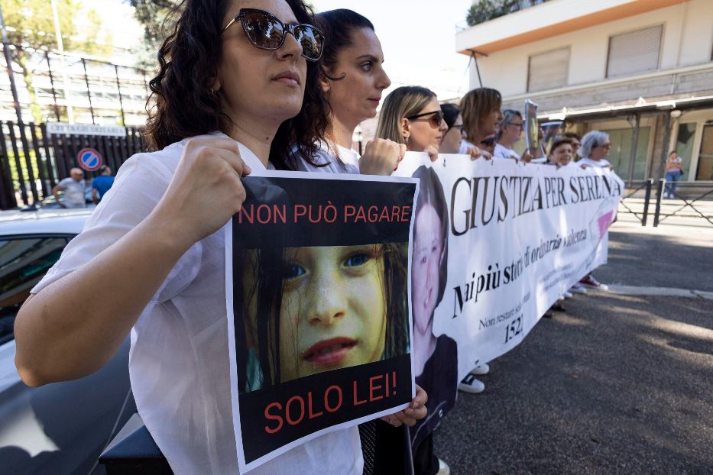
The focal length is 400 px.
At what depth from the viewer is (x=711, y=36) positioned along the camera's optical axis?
15.2 metres

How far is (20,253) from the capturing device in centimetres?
205

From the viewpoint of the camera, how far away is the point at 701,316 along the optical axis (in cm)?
419

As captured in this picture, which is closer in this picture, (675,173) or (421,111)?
(421,111)

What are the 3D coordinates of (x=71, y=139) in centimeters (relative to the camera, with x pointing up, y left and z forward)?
(287, 833, 1156)

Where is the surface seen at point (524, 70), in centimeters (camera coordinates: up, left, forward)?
(865, -871, 2050)

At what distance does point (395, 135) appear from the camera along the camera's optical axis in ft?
8.07

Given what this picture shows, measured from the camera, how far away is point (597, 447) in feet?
7.53

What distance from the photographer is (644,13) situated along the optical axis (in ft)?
54.7

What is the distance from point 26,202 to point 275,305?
14.2 metres

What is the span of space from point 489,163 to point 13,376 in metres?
2.50

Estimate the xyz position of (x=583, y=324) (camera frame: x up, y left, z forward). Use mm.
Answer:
(-902, -2340, 4078)

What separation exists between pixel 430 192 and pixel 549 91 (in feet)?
66.8

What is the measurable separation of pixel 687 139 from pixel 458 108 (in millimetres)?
18975

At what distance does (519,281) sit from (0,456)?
9.14 ft

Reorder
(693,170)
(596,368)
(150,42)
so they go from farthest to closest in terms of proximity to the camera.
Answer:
(693,170) → (150,42) → (596,368)

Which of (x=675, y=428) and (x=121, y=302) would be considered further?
(x=675, y=428)

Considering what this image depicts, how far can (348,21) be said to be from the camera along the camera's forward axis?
1794 mm

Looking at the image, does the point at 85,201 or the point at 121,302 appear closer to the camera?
the point at 121,302

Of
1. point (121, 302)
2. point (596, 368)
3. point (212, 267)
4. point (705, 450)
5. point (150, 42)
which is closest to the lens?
point (121, 302)

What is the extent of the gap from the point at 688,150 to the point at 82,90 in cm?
4569

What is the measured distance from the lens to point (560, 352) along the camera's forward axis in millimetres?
3484

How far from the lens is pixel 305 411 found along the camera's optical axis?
2.86ft
